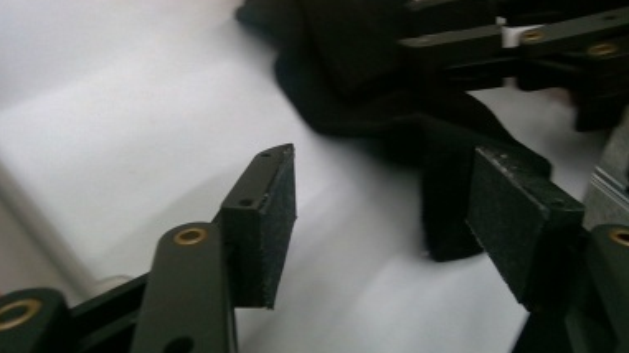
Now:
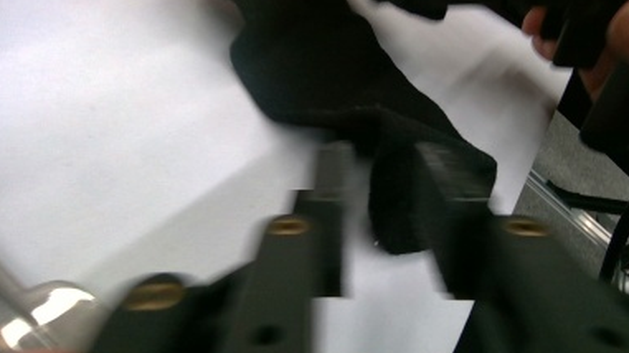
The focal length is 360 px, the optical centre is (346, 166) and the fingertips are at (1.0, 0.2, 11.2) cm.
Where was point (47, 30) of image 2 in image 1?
[118, 54]
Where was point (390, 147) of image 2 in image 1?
[440, 154]
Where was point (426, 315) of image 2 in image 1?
[476, 328]
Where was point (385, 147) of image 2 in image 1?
[435, 154]
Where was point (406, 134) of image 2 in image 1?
[455, 140]
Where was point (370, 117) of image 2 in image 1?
[414, 126]
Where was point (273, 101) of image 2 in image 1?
[316, 113]
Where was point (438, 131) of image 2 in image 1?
[485, 135]
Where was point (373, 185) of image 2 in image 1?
[425, 194]
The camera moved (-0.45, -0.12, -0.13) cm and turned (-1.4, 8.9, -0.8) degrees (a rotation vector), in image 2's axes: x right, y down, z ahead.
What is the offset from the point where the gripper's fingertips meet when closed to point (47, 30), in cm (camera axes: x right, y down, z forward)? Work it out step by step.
Same point in image 1: (118, 54)
Lens distortion: small
With the camera's turn undone = (118, 54) rotated by (1.4, -8.9, 0.8) degrees = (30, 26)
Shift in x = 30 - 47 = -17 px
Pixels from centre = 30 - 346 = -316 px
Depth = (focal length * move right - pixels from centre * move ahead) / shift = (360 * (-0.45) - (-316) * (-0.13)) / (-17) = (-162 - 41.08) / (-17) = -203.08 / (-17) = 11.9 cm
Right of the camera: about -10.0 cm
Down from the camera: about -4.6 cm
Offset = (right, down, depth) - fingertips = (-10.0, -4.6, 11.9) - (1.0, 0.2, 11.2) = (-11.0, -4.8, 0.7) cm
If I closed now, would that point be between the fingertips? no
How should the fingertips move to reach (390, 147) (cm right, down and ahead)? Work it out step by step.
Same point in image 1: (440, 154)
Lens distortion: small
With the camera's turn undone = (440, 154) rotated by (1.4, -8.9, 0.8) degrees = (382, 147)
Shift in x = 382 - 390 = -8 px, too small to triangulate
Depth by eye: about 13.8 cm
Right of the camera = (x - centre x) * depth / focal length = (390 - 346) * 13.8 / 360 = 1.7 cm
Down from the camera = (y - centre y) * depth / focal length = (147 - 166) * 13.8 / 360 = -0.7 cm
Offset = (right, down, depth) - fingertips = (1.7, -0.7, 13.8) - (1.0, 0.2, 11.2) = (0.7, -0.9, 2.6) cm
If I closed now, would that point be between the fingertips? no
